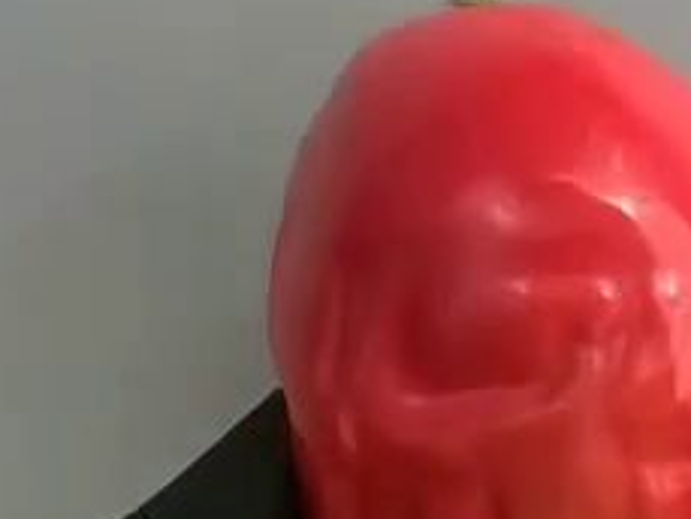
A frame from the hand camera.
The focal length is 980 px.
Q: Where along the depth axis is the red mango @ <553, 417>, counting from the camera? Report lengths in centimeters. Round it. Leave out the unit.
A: 7
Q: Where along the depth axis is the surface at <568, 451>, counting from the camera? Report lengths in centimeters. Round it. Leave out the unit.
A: 7
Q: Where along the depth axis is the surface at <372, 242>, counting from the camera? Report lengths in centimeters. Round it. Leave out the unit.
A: 8
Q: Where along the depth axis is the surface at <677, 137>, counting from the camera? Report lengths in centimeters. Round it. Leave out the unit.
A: 8
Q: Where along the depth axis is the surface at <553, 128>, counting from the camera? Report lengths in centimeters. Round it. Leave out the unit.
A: 8
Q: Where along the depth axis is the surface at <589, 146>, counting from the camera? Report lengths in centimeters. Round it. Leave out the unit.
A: 8
